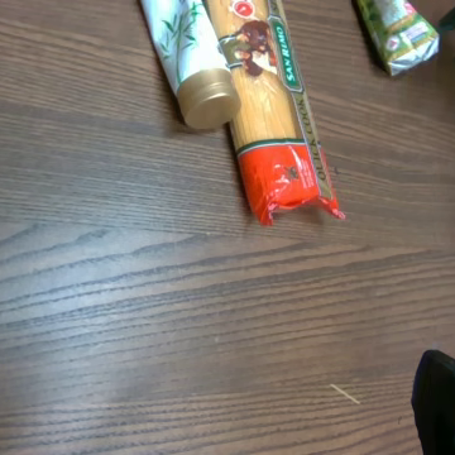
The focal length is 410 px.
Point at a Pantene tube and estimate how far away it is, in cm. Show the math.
Location: (182, 32)
Edges: (165, 69), (219, 48)
Apparent span = √((219 − 165)² + (69 − 48)²) = 58 px
True span ≈ 4.7 cm
Depth = focal length × true span ÷ apparent span = 410 × 4.7 ÷ 58 = 33.2 cm
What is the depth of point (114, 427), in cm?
27.1
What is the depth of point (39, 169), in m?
0.293
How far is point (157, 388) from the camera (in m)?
0.287
